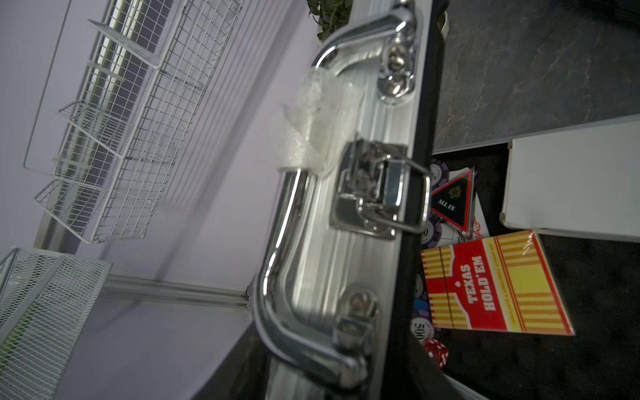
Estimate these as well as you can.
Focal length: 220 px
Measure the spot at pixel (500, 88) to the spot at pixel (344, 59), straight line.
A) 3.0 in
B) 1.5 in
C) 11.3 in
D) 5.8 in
C
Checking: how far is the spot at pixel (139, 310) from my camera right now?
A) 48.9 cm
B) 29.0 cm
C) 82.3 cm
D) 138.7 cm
A
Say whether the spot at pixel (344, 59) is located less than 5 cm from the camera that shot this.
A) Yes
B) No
B
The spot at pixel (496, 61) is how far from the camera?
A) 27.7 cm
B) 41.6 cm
A
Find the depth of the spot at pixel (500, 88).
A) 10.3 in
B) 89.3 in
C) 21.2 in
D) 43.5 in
A
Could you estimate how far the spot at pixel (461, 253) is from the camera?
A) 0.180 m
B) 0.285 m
A
